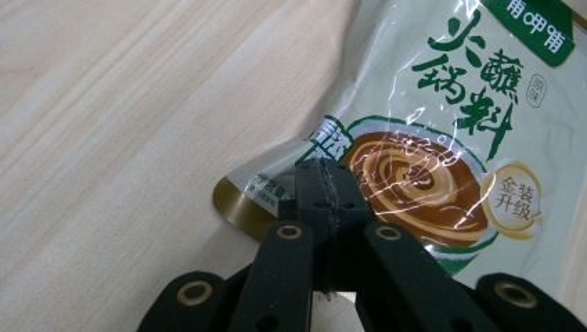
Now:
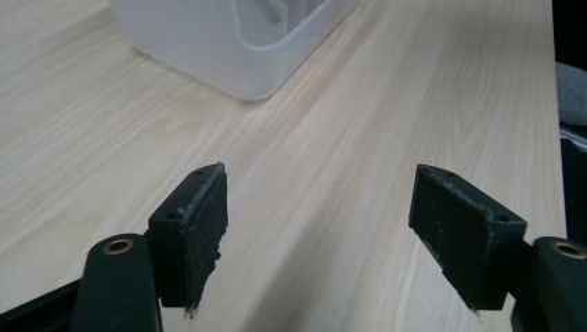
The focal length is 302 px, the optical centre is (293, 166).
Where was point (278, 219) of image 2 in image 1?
[283, 107]
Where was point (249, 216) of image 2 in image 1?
[244, 98]
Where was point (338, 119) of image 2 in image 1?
out of view
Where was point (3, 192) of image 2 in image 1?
out of view
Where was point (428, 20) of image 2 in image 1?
out of view
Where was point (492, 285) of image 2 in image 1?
on the gripper
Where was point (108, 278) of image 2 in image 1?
on the gripper
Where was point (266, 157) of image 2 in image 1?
[277, 20]
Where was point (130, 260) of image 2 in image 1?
on the gripper
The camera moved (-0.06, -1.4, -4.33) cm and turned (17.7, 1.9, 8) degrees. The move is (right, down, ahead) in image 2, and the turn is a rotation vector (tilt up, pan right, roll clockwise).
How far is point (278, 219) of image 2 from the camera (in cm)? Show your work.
In image 1: (283, 107)
Lens distortion: small
Corrected for the turn = (283, 107) rotated by (-17.7, -1.9, -8) degrees = (272, 204)
Disparity in y = 204 - 219 = -15 px
Pixels from centre = 204 - 166 = 38 px
Depth = (focal length · move down - pixels from centre · move ahead) / disparity = (302 · (-1.4) - 38 · (-4.33)) / (-15) = (-422.8 - (-164.54)) / (-15) = -258.26 / (-15) = 17.2 cm
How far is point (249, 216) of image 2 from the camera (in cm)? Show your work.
In image 1: (244, 98)
Lens distortion: small
Corrected for the turn = (244, 98) rotated by (-17.7, -1.9, -8) degrees = (232, 200)
Disparity in x = 232 - 249 = -17 px
Pixels from centre = 232 - 293 = -61 px
Depth = (focal length · move right - pixels from centre · move ahead) / disparity = (302 · (-0.06) - (-61) · (-4.33)) / (-17) = (-18.12 - 264.13) / (-17) = -282.25 / (-17) = 16.6 cm
